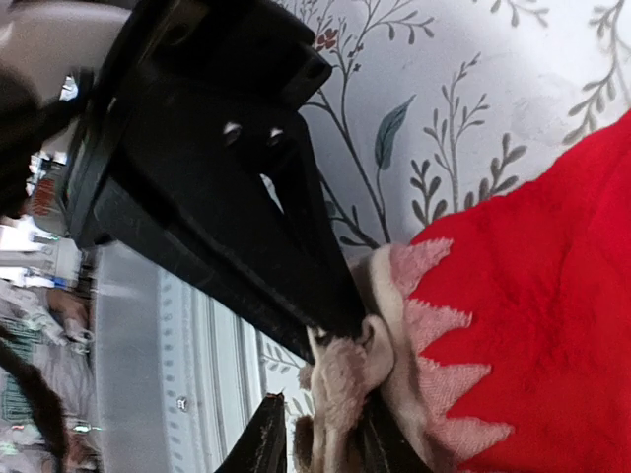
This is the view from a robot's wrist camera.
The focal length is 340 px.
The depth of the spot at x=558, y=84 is 70 millimeters.
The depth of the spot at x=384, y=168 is 111 millimeters.
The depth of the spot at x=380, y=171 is 112 millimeters.
